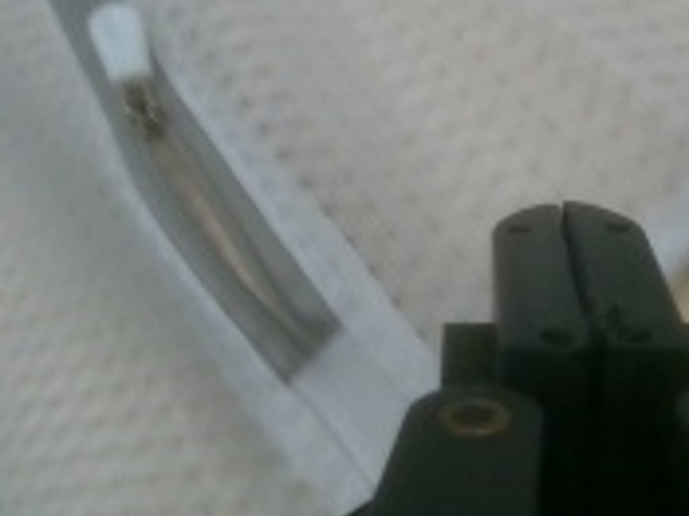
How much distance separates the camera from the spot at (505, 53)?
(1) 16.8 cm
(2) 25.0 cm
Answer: (1)
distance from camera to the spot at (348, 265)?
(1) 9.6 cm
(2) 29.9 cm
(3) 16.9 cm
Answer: (3)
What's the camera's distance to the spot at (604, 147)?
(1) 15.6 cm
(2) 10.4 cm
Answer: (1)
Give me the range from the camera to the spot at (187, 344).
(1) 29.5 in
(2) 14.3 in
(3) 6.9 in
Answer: (3)
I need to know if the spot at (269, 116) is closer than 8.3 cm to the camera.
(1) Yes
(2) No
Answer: (2)
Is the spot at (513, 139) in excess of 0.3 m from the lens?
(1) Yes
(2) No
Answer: (2)
